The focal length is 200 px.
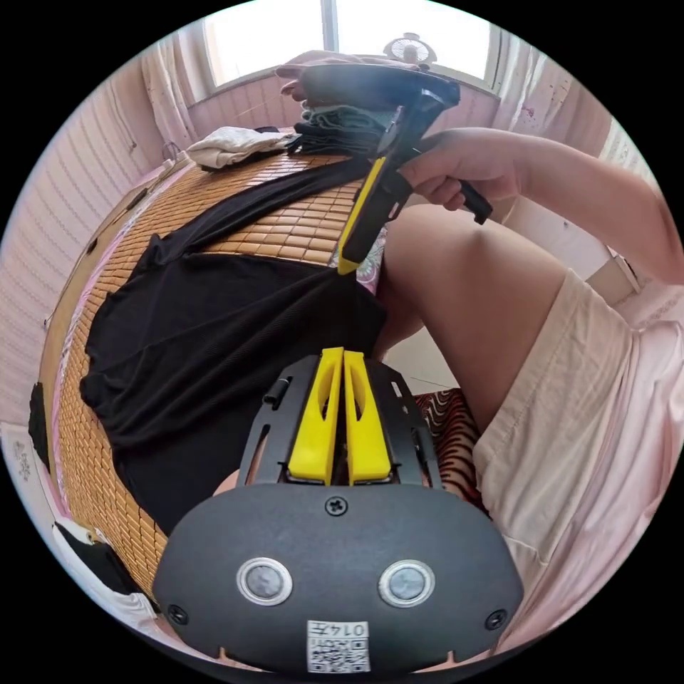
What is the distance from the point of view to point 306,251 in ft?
1.092

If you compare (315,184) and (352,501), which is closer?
(352,501)

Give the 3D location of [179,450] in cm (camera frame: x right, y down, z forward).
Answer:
(-25.2, 15.6, 21.9)

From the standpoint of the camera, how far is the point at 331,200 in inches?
15.31

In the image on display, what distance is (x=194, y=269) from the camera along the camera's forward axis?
0.943 ft

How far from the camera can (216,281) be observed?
302 mm

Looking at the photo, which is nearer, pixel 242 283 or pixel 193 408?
pixel 193 408

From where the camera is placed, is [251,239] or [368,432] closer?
[368,432]

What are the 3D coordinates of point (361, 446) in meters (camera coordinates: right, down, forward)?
(0.006, 0.036, 0.068)

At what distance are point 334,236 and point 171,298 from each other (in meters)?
0.314

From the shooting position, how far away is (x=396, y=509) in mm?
44

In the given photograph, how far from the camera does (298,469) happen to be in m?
0.060

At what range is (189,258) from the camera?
0.937 feet

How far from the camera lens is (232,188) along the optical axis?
416mm

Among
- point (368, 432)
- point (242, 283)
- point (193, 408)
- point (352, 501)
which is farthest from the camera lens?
point (242, 283)

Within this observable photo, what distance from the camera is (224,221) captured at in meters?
0.347

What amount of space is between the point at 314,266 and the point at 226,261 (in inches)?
6.78

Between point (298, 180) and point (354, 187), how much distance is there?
0.487 feet

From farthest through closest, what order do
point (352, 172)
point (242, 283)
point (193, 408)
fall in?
point (352, 172), point (242, 283), point (193, 408)

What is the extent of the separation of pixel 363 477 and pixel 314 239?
37.9cm

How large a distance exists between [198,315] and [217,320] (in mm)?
38

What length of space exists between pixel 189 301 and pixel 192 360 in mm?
103

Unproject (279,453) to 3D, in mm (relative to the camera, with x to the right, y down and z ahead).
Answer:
(-23, 37, 63)
